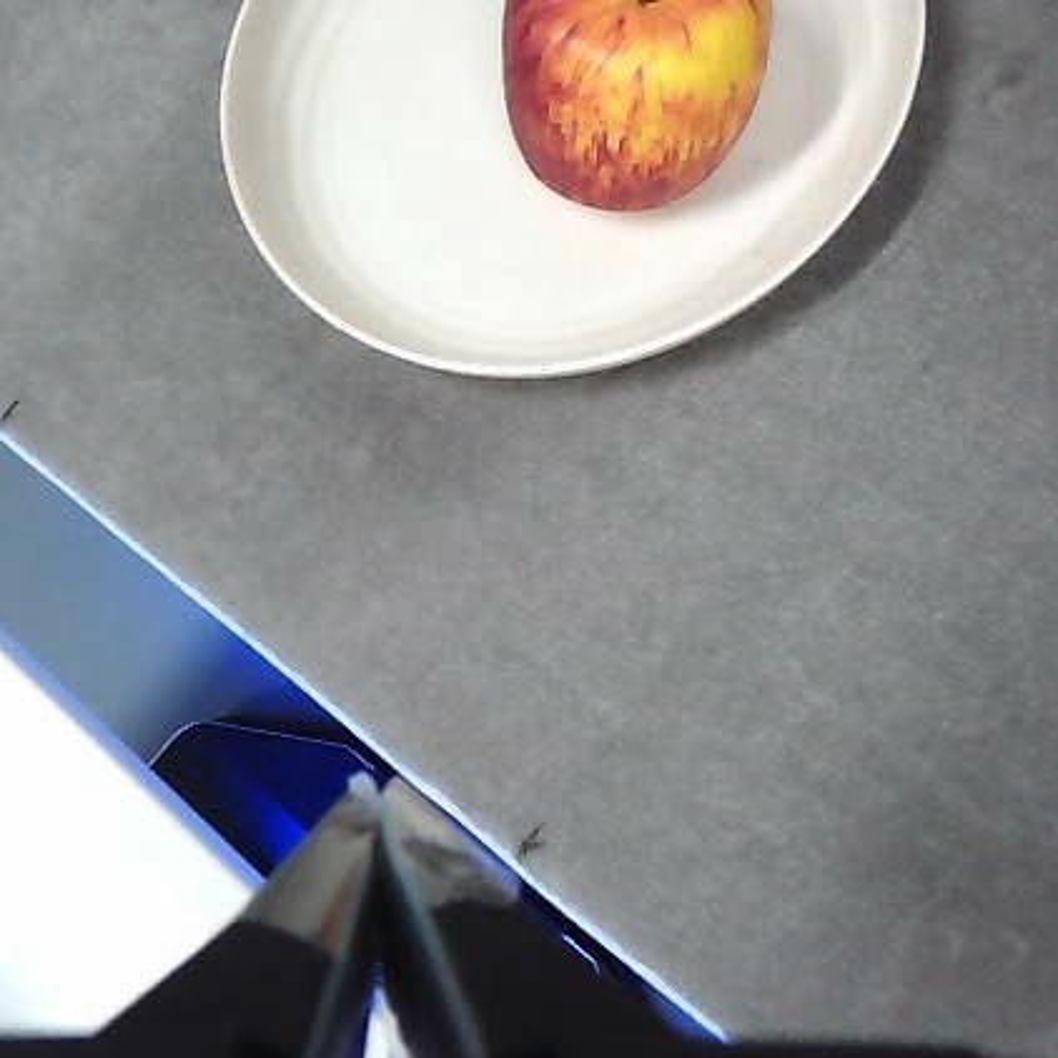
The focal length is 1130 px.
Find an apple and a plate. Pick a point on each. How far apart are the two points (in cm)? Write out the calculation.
Apple: pixel (638, 86), depth ≈ 27.3 cm
Plate: pixel (412, 204), depth ≈ 35.2 cm
Offset in the image plane ≈ 5.2 cm
Depth offset = 35.2 - 27.3 = 7.9 cm
Distance = √(offset in the image plane² + depth offset²) = √(5.2² + 7.9²) = 9.5 cm
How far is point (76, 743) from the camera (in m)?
0.37
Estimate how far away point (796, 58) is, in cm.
32.9
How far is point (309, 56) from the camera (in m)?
0.37
